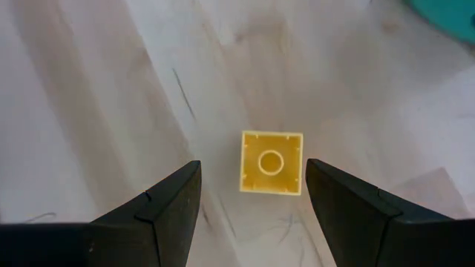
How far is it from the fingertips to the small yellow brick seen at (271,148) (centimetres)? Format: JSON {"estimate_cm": 2.3}
